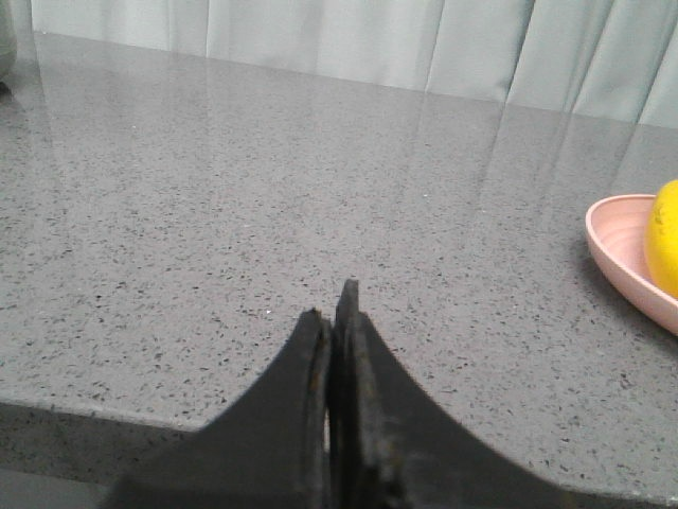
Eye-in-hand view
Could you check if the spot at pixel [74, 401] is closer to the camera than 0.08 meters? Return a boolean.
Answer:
False
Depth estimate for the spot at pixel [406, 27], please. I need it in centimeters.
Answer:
72.3 centimeters or so.
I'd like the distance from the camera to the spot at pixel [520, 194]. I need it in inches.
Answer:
About 16.9 inches.
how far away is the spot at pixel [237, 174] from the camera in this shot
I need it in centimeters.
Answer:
The camera is 38.8 centimeters from the spot at pixel [237, 174].
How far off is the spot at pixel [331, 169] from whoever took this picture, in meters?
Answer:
0.424 meters.
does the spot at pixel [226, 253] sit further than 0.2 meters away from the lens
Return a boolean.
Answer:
True
